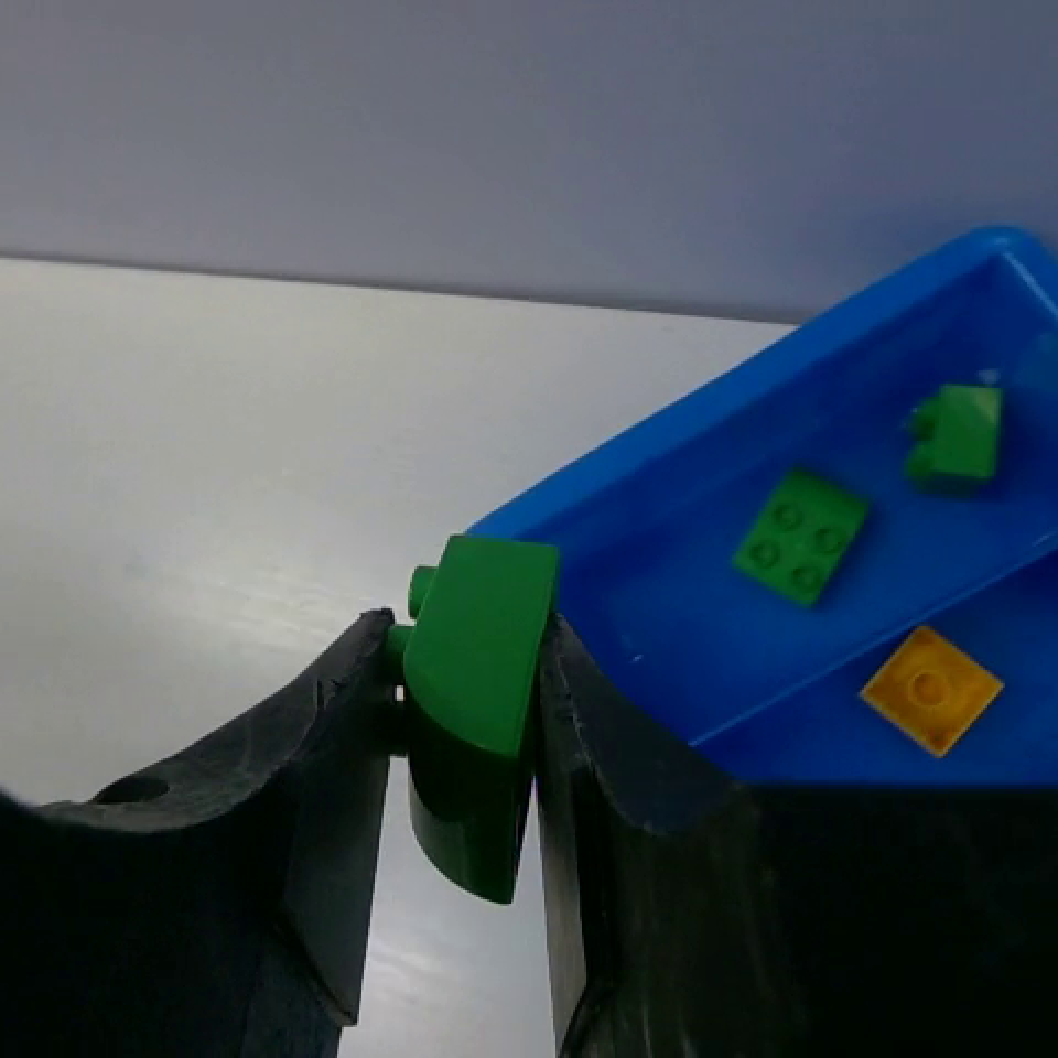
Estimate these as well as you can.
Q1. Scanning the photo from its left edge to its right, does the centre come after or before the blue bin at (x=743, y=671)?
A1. Before

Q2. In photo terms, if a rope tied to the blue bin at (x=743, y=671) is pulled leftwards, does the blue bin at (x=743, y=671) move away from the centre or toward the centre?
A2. Toward the centre

